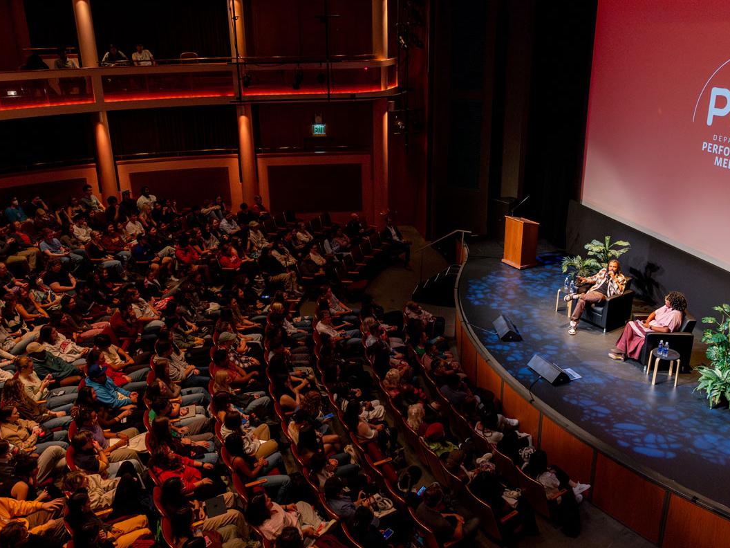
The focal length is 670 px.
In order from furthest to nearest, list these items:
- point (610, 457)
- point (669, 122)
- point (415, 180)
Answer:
point (415, 180), point (669, 122), point (610, 457)

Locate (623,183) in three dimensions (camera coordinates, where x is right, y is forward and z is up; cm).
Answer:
(391, 1006, 138)

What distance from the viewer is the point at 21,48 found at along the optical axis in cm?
1456

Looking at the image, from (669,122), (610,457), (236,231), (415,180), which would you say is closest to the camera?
(610,457)

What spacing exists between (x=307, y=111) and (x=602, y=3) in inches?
319

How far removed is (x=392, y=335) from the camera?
935 cm

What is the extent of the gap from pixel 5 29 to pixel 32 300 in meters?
8.23

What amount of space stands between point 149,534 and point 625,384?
200 inches

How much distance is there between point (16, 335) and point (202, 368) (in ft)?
8.03

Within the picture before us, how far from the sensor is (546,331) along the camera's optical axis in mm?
8658

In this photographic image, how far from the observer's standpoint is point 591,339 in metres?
8.46

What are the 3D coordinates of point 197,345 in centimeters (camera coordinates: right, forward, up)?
(-220, 885, -94)

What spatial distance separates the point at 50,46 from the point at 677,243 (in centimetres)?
1340

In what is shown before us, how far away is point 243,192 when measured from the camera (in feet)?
53.3

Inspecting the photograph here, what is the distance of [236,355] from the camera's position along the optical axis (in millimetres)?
8156

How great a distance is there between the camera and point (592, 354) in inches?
317

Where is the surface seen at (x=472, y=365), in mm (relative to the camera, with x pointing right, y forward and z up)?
(1395, 8665, -1188)

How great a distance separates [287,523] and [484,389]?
3.01 m

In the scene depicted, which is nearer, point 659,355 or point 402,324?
point 659,355

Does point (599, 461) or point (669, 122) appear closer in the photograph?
point (599, 461)

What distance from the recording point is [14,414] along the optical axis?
629cm

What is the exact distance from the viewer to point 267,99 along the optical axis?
1450cm
